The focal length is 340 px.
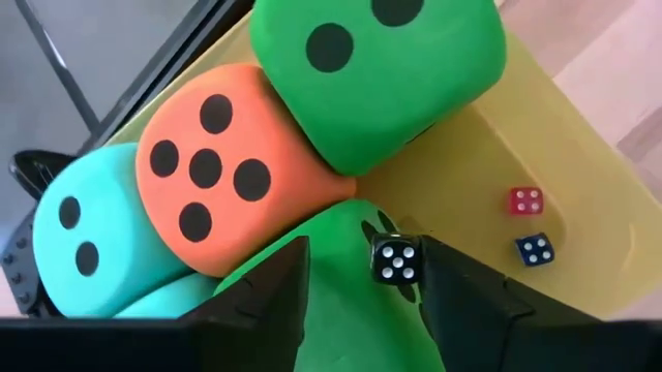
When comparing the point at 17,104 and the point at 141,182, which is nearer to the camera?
the point at 141,182

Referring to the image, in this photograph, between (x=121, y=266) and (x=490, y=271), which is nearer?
(x=490, y=271)

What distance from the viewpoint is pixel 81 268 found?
0.156 m

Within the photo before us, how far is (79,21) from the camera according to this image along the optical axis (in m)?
1.596

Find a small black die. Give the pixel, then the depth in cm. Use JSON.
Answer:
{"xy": [396, 259], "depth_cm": 9.8}

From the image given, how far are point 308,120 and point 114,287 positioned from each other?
117 mm

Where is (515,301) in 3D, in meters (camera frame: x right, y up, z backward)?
(0.035, -0.022, -0.064)

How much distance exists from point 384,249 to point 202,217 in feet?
0.262

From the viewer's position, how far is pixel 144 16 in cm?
144.6

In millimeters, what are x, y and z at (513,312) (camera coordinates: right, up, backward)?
(32, -22, -60)

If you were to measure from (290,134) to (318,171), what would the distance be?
18 mm

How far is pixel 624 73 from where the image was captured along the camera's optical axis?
0.165m

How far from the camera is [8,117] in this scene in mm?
1892

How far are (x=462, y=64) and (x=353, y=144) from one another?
45 millimetres

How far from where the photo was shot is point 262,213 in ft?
0.429

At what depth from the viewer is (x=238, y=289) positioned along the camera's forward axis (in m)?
0.069

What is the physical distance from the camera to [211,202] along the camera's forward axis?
0.137m

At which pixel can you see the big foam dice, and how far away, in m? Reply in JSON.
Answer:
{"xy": [223, 169], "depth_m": 0.135}

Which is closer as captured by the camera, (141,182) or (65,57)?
(141,182)
